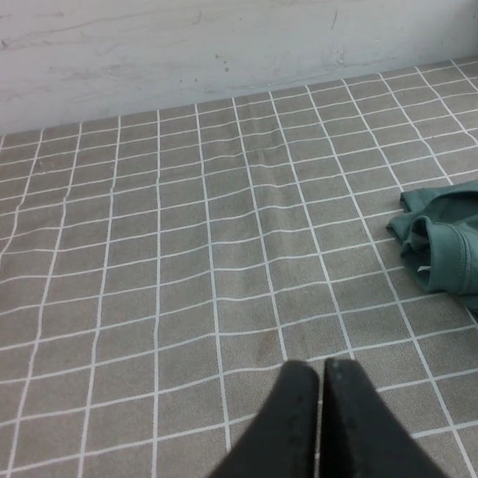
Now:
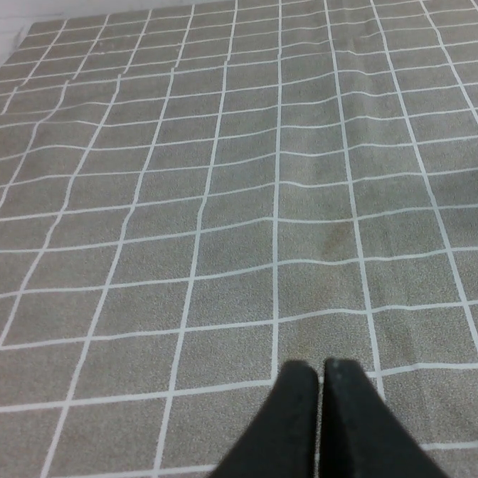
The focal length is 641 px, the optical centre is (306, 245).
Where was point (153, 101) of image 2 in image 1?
[98, 222]
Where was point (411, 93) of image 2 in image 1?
[313, 204]
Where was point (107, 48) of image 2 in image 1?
[47, 168]
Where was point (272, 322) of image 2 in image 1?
[224, 425]
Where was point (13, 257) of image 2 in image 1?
[5, 387]
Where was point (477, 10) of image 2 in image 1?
[361, 117]
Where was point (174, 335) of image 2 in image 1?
[149, 444]
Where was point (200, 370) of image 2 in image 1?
[174, 472]
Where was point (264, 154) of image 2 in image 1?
[201, 272]
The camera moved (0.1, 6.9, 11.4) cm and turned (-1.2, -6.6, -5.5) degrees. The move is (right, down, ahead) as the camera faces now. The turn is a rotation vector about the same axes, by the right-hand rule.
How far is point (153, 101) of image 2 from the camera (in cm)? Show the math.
In image 1: (98, 222)
Lens distortion: small
Corrected for the turn = (98, 222) rotated by (1.2, 6.6, 5.5) degrees = (180, 194)
Shift in y = 194 − 101 = 93 px
Pixels from centre = 194 − 245 = -51 px
Depth = (focal length × move down − pixels from centre × move ahead) / shift = (641 × 6.9 − (-51) × 11.4) / 93 = (4422.9 − (-581.4)) / 93 = 5004.3 / 93 = 53.8 cm
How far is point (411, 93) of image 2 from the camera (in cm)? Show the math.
In image 1: (313, 204)
Lens distortion: small
Corrected for the turn = (313, 204) rotated by (1.2, 6.6, 5.5) degrees = (392, 195)
Shift in y = 195 − 93 = 102 px
Pixels from centre = 195 − 245 = -50 px
Depth = (focal length × move down − pixels from centre × move ahead) / shift = (641 × 6.9 − (-50) × 11.4) / 102 = (4422.9 − (-570)) / 102 = 4992.9 / 102 = 48.9 cm
